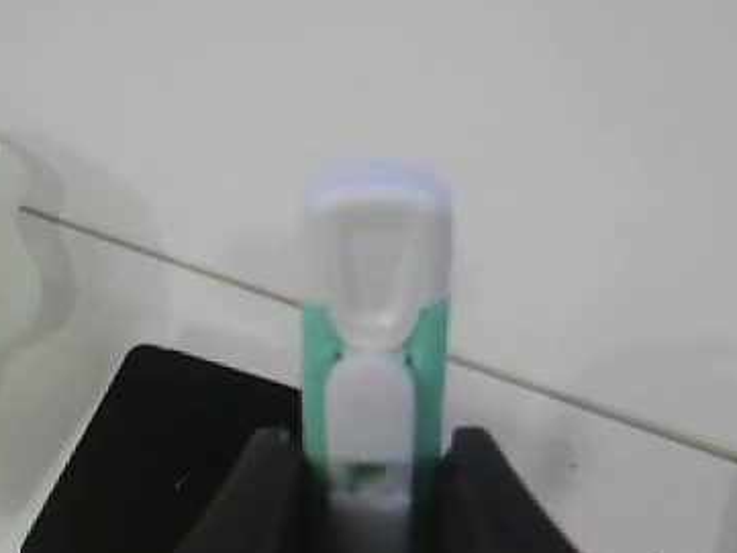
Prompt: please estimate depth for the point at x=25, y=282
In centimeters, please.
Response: about 40.1 centimeters

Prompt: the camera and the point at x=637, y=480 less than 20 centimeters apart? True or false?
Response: false

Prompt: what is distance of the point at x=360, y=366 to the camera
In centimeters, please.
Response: about 10.2 centimeters

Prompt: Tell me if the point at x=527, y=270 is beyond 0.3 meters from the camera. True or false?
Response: true

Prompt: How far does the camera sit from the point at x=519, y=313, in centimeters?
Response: about 44.2 centimeters

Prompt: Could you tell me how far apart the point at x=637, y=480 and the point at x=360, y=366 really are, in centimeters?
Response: about 32.0 centimeters

